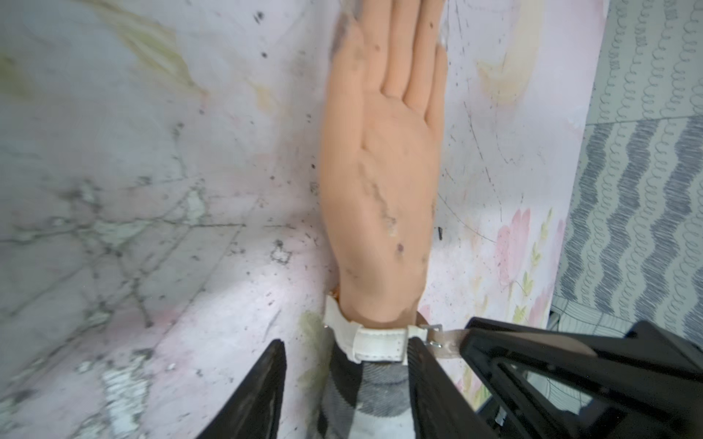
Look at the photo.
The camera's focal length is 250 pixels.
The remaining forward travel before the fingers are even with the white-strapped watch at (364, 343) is 1.7 centimeters.
